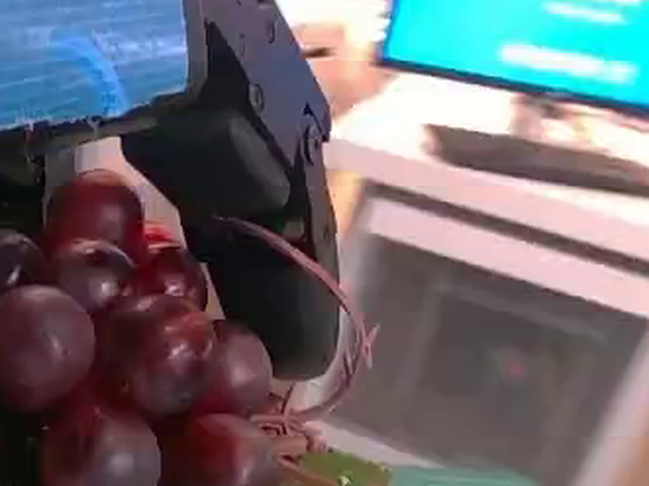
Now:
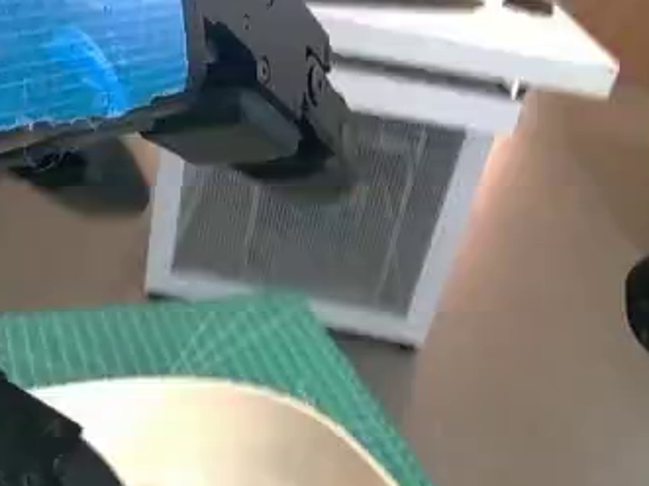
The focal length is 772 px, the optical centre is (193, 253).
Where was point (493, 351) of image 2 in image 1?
out of view
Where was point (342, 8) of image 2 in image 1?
[534, 183]
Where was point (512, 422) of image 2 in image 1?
out of view
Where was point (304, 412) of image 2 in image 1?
out of view
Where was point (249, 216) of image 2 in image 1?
[409, 376]
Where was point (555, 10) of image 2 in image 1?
out of view
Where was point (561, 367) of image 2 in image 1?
out of view
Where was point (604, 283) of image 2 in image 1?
out of view
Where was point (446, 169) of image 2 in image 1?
[629, 359]
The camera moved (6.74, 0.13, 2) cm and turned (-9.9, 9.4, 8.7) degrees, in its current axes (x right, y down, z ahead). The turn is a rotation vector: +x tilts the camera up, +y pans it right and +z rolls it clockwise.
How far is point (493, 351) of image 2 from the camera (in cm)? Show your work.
Same point in image 1: out of view, so can't triangulate
Estimated depth ≈ 168.3 cm
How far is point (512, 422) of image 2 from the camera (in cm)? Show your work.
Same point in image 1: out of view, so can't triangulate
Estimated depth ≈ 149.2 cm
